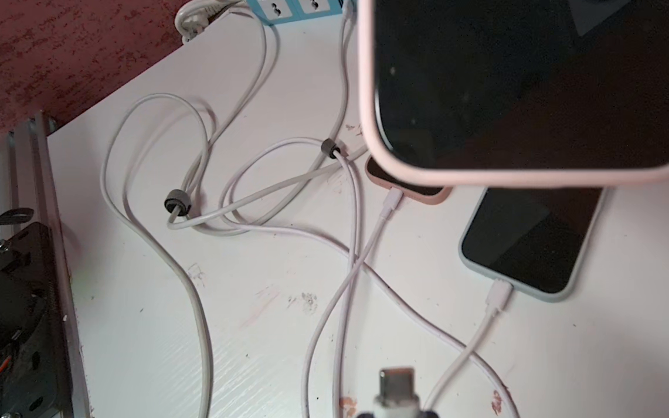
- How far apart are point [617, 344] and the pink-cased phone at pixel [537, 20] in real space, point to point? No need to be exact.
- around 21 centimetres
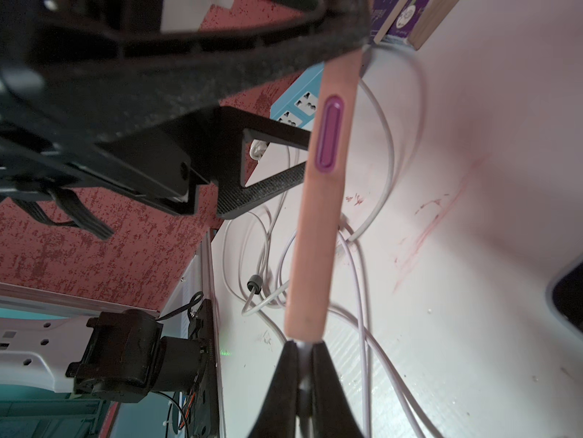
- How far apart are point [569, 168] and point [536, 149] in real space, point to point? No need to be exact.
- around 2 centimetres
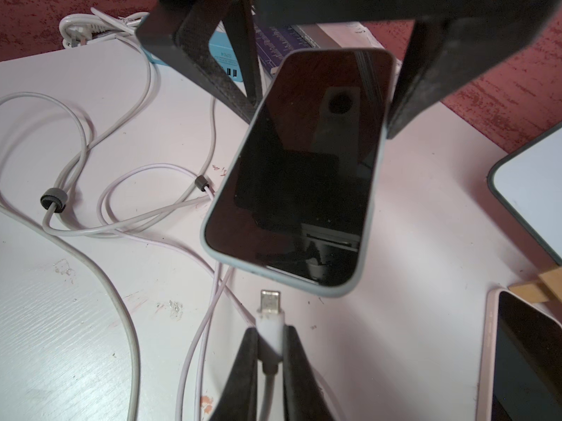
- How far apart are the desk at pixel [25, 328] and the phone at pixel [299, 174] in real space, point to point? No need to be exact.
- around 25 centimetres
